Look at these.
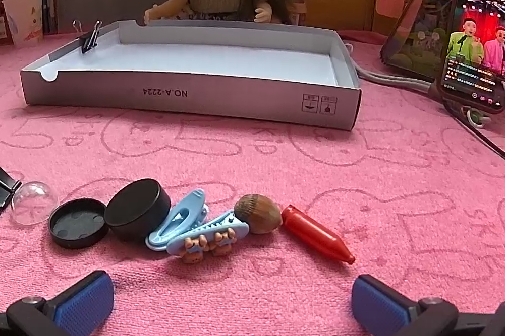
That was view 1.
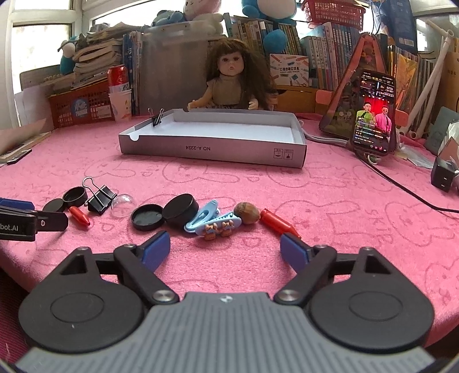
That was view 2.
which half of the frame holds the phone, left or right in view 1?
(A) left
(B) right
B
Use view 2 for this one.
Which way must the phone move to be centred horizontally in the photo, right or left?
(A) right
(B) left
B
